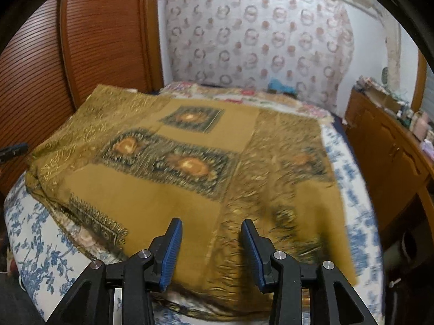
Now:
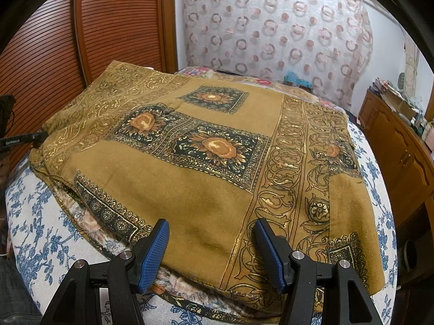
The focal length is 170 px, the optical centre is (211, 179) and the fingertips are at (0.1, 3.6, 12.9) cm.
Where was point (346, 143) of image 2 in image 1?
[318, 150]
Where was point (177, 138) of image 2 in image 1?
[155, 158]
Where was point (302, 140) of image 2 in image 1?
[271, 152]
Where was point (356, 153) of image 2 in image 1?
[330, 158]
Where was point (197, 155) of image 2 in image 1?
[172, 172]
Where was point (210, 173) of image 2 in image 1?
[183, 189]
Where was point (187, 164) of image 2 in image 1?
[163, 180]
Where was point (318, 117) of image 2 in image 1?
[292, 127]
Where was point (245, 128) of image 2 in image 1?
[218, 145]
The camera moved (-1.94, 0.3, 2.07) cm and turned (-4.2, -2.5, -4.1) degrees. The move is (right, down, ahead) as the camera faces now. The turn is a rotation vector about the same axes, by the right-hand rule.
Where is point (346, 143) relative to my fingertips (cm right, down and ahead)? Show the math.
Match in image 1: (318, 150)
Lens distortion: too large to triangulate
Estimated depth ≈ 16.2 cm
Right of the camera ≈ 17.3 cm
Down from the camera ≈ -4.5 cm
Offset = (right, down, depth) - fingertips = (17.3, -4.5, 16.2) - (0.1, 3.6, 12.9) = (17.2, -8.1, 3.3) cm
Between the fingers? no
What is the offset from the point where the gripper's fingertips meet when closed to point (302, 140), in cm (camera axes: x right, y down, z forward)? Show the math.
Match in image 1: (271, 152)
Lens distortion: too large to triangulate
Estimated depth ≈ 18.3 cm
Right of the camera ≈ 11.1 cm
Down from the camera ≈ -4.8 cm
Offset = (right, down, depth) - fingertips = (11.1, -4.8, 18.3) - (0.1, 3.6, 12.9) = (11.0, -8.4, 5.4) cm
Between the fingers? no
